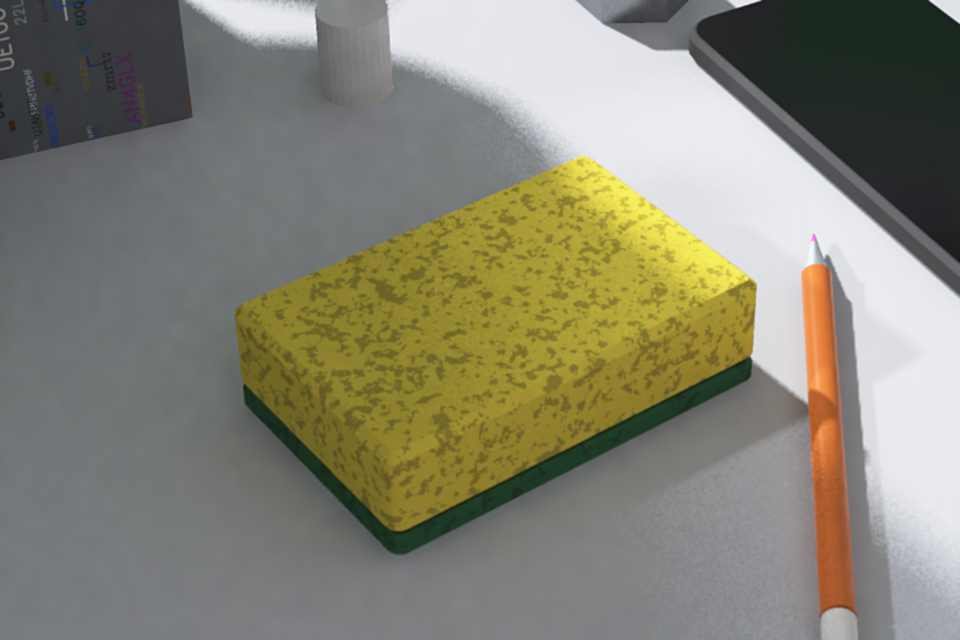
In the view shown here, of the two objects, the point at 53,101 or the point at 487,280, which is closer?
the point at 487,280

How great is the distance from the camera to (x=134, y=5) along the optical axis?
0.602 m

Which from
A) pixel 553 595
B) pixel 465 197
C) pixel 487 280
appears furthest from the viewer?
pixel 465 197

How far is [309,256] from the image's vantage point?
0.580 metres

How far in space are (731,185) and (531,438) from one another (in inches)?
5.02

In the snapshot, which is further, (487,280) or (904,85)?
(904,85)

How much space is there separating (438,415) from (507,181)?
5.09 inches

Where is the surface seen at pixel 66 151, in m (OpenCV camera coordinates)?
(-0.110, -0.045, 0.618)

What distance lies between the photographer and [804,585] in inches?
19.15

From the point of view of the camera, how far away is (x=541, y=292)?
0.519 m

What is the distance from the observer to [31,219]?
59.5cm

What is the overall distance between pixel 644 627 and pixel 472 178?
0.542 feet

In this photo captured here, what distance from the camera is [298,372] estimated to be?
501mm

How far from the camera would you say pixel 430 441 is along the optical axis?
1.583 ft

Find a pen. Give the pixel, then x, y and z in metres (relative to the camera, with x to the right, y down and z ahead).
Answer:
(827, 453), at (0.076, 0.029, 0.507)

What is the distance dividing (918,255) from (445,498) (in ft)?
0.487

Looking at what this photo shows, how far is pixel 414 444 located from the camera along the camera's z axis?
18.93 inches

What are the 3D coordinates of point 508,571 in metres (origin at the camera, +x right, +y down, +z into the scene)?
(0.006, 0.053, 0.492)
